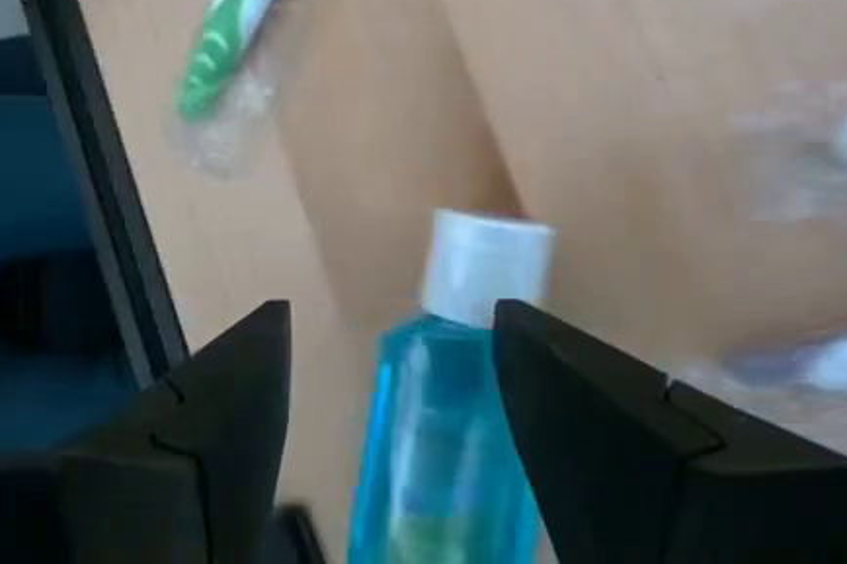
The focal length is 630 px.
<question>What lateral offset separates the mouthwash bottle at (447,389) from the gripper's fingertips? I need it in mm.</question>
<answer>right: 12 mm</answer>
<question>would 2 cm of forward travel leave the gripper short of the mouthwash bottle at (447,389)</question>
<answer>no</answer>
